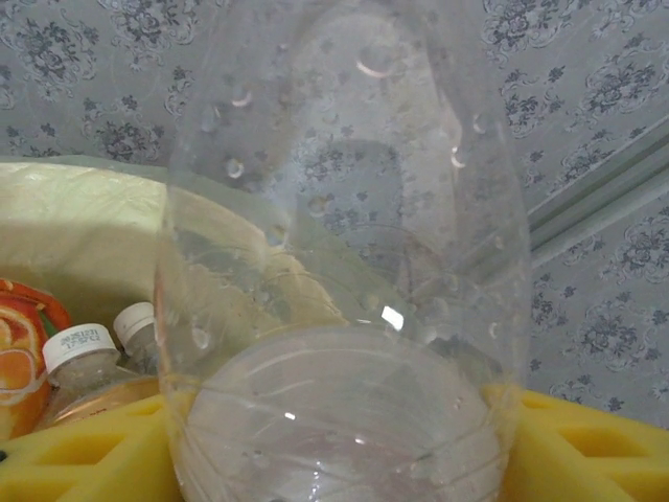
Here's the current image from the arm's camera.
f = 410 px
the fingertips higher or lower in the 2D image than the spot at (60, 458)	higher
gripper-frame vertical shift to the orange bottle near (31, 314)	0.044 metres down
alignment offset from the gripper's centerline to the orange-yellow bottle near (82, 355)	0.127 metres to the left and 0.060 metres down
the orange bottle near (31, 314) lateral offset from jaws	0.155 metres to the left
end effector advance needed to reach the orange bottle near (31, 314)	0.103 metres
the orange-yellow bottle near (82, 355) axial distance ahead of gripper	0.091 metres
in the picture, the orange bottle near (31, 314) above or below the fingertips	above
